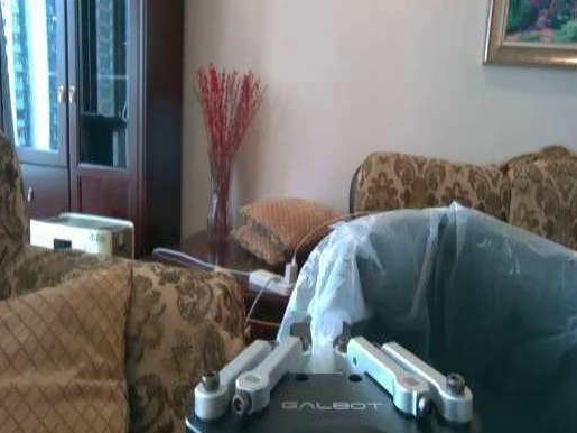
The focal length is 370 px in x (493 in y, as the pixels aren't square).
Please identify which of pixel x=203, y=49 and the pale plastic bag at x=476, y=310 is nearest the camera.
Of the two, pixel x=203, y=49 and the pale plastic bag at x=476, y=310, the one nearest the camera is the pale plastic bag at x=476, y=310.
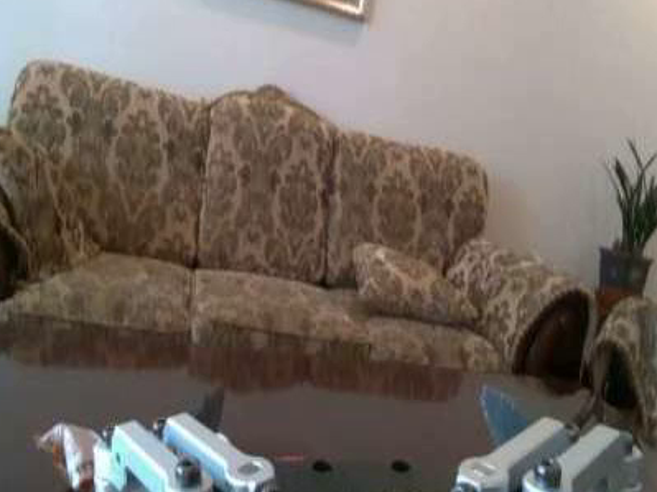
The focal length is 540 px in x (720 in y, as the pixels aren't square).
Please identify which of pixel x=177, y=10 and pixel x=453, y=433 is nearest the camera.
Of the two, pixel x=177, y=10 and pixel x=453, y=433, the one nearest the camera is pixel x=453, y=433.
